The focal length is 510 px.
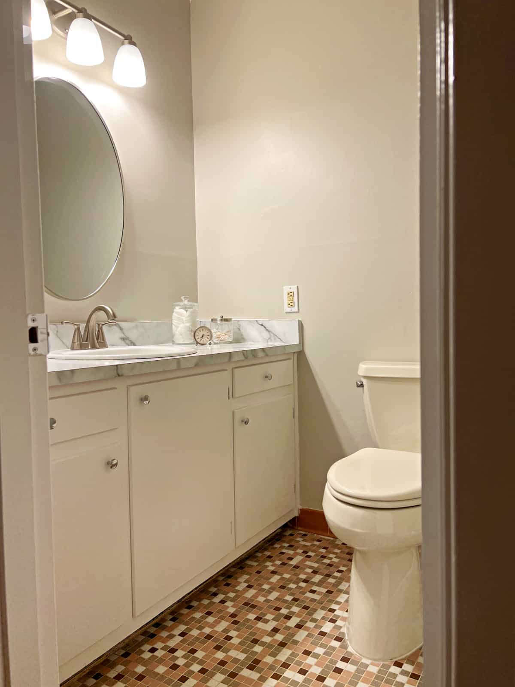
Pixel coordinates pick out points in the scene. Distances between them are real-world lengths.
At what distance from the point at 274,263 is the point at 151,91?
993 mm

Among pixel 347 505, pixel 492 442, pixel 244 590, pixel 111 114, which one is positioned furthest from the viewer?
pixel 111 114

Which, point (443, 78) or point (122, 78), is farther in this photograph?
point (122, 78)

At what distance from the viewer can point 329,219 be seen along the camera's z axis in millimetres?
2252

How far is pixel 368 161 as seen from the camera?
2.15 m

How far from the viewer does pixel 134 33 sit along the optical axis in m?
2.31

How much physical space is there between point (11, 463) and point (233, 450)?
3.80 feet

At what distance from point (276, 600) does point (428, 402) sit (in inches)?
63.8

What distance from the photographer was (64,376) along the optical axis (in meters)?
1.27

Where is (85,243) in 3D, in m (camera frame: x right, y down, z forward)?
(-0.70, -0.41, 2.08)

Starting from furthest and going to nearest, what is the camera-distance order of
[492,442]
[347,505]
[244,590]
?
1. [244,590]
2. [347,505]
3. [492,442]

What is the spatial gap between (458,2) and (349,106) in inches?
77.8

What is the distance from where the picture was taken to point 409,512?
145 centimetres

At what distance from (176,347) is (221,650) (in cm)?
108

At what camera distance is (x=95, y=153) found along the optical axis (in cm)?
214

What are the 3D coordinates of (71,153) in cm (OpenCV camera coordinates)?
(-74, -76, 205)

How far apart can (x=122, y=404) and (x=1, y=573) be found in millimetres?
656

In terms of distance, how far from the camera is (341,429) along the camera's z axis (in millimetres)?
2277

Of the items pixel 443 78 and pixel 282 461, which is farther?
pixel 282 461

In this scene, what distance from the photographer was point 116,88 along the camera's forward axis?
7.28 ft

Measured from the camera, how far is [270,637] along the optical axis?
5.22ft

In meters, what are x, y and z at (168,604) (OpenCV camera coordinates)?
(-0.29, 0.84, 1.65)
